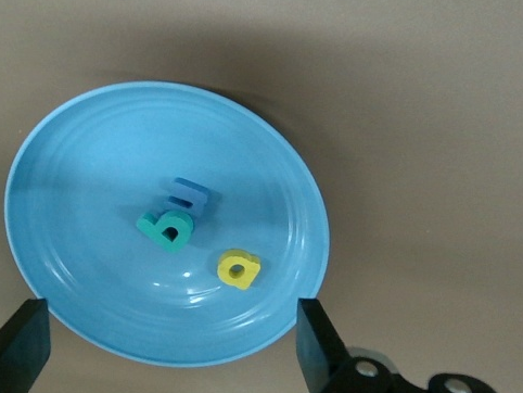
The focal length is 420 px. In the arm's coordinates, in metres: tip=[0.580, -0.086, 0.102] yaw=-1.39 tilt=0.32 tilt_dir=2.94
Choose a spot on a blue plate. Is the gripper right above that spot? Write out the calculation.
Blue plate: at (97, 165)
Spot straight below the gripper: (203, 191)
Error right in the picture ≈ -0.067 m
Error up in the picture ≈ 0.012 m
Picture right, in the arm's axes = (cos(yaw), sin(yaw)) = (cos(-1.39), sin(-1.39)) = (0.180, -0.984)
Picture up, in the arm's axes = (-sin(yaw), cos(yaw)) = (0.984, 0.180)
Move = error right × picture right + error up × picture up = -0.067 × (0.180, -0.984) + 0.012 × (0.984, 0.180) = (0.000, 0.068) m
Target = tip + move = (0.580, -0.086) + (0.000, 0.068) = (0.580, -0.018) m
Length of the move = √(0.000² + 0.068²) = 0.068 m
Lined up (within 0.02 m)? 0.068 ≥ 0.02, so no
